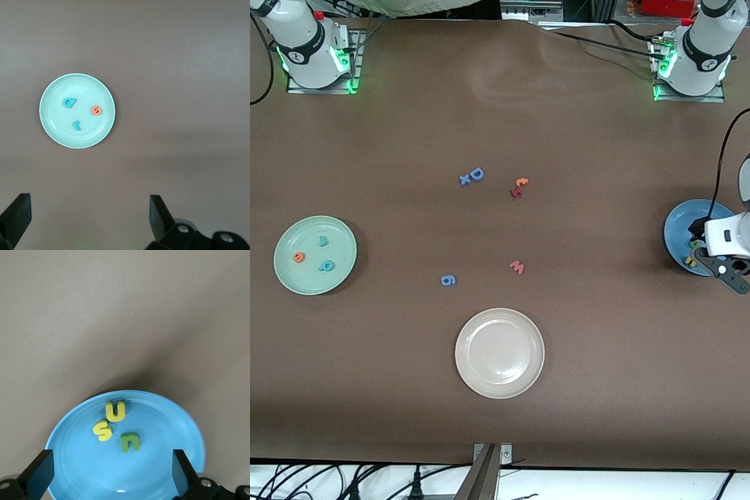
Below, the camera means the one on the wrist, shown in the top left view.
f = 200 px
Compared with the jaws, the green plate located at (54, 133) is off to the left.
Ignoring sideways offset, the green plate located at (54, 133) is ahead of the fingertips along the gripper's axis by 39cm.
